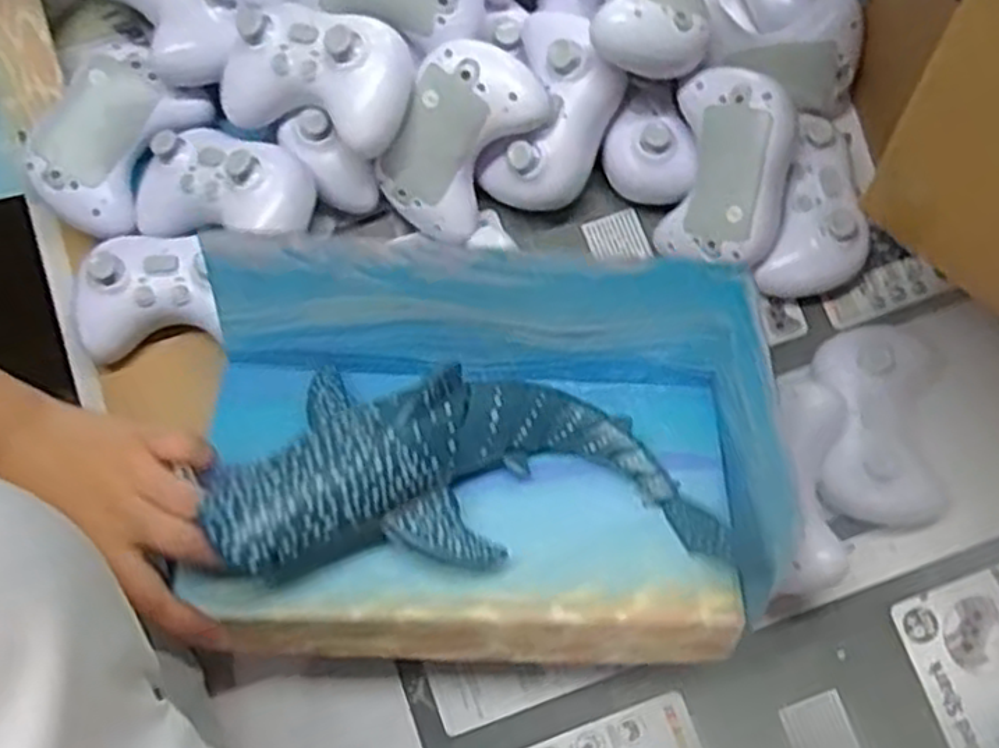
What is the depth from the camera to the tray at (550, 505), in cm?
45.6
